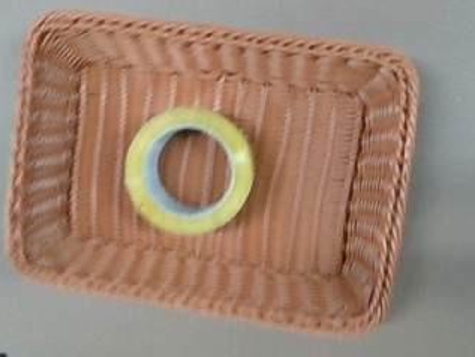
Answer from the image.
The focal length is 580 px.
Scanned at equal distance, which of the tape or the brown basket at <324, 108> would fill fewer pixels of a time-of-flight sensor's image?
the tape

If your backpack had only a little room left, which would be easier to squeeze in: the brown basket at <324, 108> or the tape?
the tape

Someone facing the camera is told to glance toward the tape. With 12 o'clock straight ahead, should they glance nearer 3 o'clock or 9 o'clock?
3 o'clock

